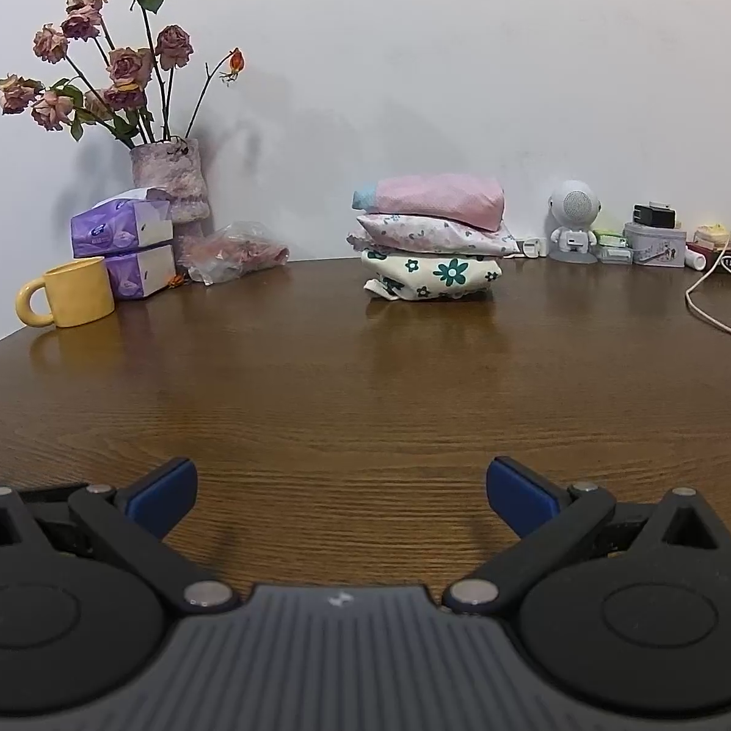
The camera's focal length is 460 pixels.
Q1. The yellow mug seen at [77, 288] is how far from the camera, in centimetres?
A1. approximately 52.0 cm

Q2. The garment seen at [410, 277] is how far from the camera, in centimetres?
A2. approximately 47.4 cm

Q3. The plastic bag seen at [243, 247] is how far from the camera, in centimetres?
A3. approximately 68.1 cm

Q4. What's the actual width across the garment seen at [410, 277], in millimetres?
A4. approximately 48 mm

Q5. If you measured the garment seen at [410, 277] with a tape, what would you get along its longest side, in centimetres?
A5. approximately 12.6 cm

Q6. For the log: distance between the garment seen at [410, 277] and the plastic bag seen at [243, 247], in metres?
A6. approximately 0.316 m

